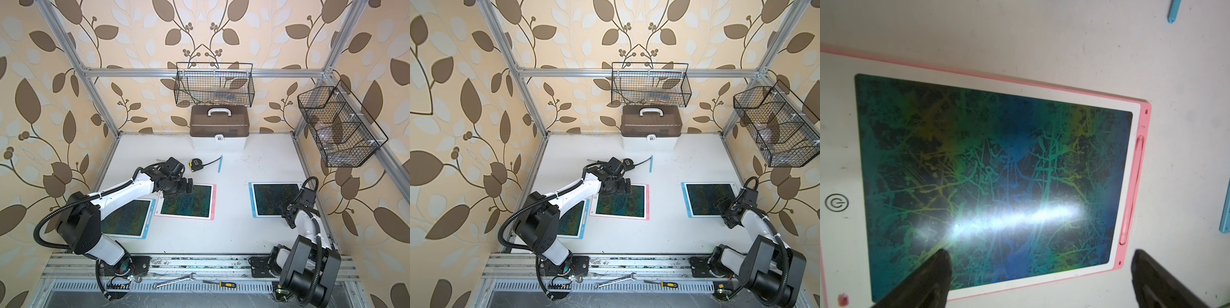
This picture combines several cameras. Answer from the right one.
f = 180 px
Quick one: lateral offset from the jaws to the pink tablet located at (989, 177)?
Just about 45 mm to the left.
